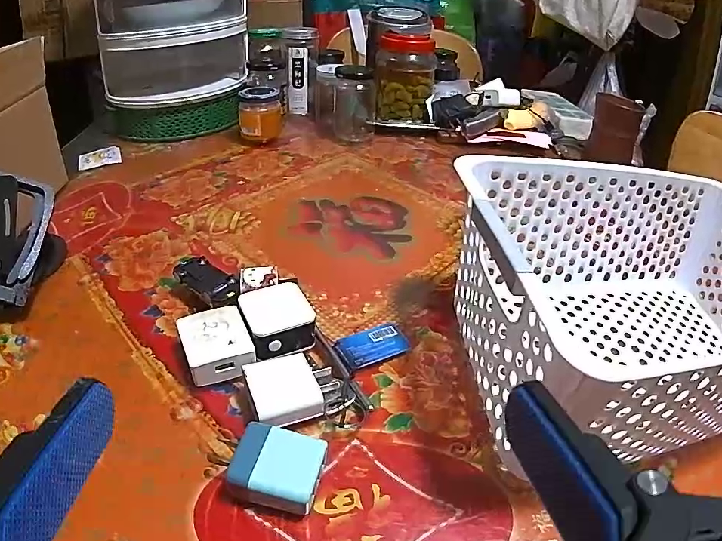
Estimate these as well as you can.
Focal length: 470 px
**Judging by the image, how wide do you think the white square adapter at pixel (216, 339) is?
a: 2.8 centimeters
b: 4.6 centimeters
c: 1.0 centimeters
d: 1.7 centimeters**
b

**Along the viewing direction, how far away is the basket at pixel (618, 287)?
a: 37.4 centimeters
b: 18.9 centimeters**
a

**Which is nearer to us in this shot, the cardboard box at pixel (57, 5) or the white square adapter at pixel (216, 339)?
a: the white square adapter
b: the cardboard box**
a

